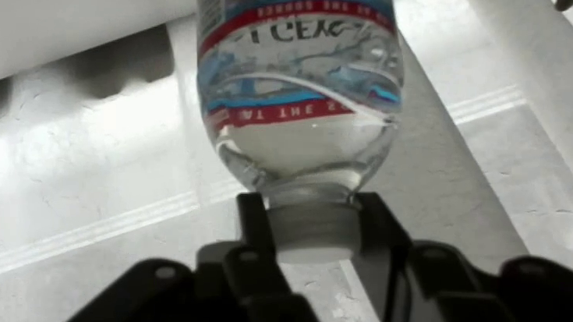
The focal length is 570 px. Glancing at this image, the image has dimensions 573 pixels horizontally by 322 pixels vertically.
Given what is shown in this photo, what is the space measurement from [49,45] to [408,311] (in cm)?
31.1

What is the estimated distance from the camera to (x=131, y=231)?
0.319 m

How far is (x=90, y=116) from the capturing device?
1.187 feet

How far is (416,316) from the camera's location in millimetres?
125

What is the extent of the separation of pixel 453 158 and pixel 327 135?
0.171 metres

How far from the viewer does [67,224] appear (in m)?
0.324

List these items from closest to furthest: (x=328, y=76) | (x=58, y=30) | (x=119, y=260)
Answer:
(x=328, y=76) < (x=119, y=260) < (x=58, y=30)

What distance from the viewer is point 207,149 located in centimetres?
34.2

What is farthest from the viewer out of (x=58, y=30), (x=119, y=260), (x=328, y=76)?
(x=58, y=30)

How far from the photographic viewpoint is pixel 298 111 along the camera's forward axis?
0.159 metres

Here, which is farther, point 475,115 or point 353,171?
point 475,115

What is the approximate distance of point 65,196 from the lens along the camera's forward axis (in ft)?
1.094

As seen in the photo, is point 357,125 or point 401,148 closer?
point 357,125

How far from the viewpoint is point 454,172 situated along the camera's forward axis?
31.0 centimetres

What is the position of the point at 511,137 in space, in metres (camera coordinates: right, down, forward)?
(0.117, -0.012, 0.323)

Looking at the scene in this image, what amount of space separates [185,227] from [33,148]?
0.396 feet

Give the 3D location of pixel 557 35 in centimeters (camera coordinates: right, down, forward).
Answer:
(14.9, -7.0, 34.4)

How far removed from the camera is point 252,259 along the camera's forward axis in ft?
0.410

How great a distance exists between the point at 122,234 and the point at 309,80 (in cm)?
19.9

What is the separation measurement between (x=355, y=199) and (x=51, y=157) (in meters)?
0.246

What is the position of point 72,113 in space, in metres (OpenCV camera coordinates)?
(-0.142, -0.032, 0.363)

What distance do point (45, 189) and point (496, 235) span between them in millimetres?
252

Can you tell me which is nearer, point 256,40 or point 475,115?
point 256,40
